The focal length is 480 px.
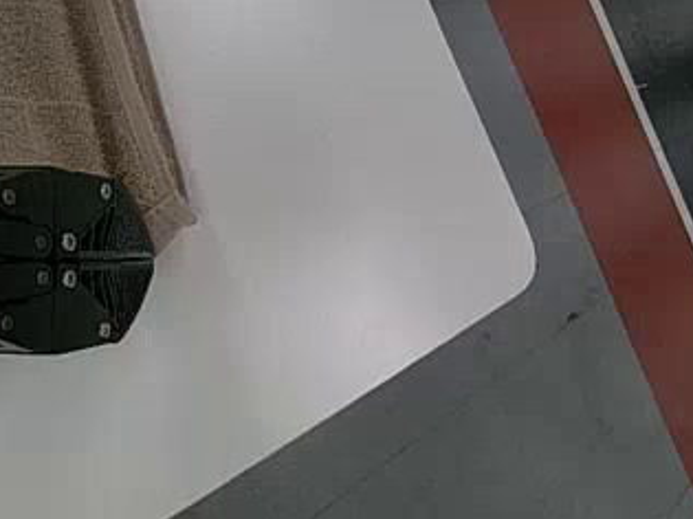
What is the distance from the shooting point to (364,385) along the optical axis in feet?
0.95

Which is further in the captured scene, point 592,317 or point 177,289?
point 592,317

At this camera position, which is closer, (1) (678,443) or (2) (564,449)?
(2) (564,449)

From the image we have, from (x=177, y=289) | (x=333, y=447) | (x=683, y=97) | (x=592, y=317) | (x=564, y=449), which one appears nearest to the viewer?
(x=177, y=289)

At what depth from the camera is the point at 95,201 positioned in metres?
0.16

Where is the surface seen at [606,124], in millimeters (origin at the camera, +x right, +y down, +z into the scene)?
(1177, -616, 2246)

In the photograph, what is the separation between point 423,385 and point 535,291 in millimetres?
612

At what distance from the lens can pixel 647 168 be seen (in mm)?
2369

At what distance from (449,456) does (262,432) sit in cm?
121.9

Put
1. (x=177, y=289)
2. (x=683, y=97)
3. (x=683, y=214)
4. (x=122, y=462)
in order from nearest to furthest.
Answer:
(x=122, y=462)
(x=177, y=289)
(x=683, y=214)
(x=683, y=97)

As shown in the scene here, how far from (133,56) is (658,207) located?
2.62m

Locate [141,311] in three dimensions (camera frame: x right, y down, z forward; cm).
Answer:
(-10.1, 2.6, 22.9)

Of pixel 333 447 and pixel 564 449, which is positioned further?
pixel 564 449

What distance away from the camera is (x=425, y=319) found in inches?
12.89

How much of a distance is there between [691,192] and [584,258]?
1.14 meters

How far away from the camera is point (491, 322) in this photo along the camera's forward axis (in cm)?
153.8

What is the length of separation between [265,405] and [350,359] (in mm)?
61

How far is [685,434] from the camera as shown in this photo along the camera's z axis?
2.01 meters

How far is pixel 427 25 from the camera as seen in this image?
396mm

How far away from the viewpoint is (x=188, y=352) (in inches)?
9.34

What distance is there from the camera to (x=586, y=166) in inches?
81.41

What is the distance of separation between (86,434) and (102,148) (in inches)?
5.30

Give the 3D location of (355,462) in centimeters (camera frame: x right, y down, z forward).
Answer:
(2.0, 49.9, 117.2)
